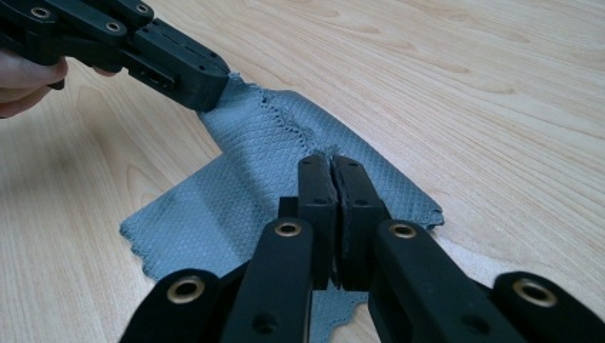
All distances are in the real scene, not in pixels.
Operator: how far point [134, 136] from point [83, 17]
Robot: ~12.3 centimeters
Operator: Range to point [134, 136]?
Robot: ~22.9 centimeters
Operator: Distance of point [248, 97] from the lens?
Robot: ~14.1 centimeters
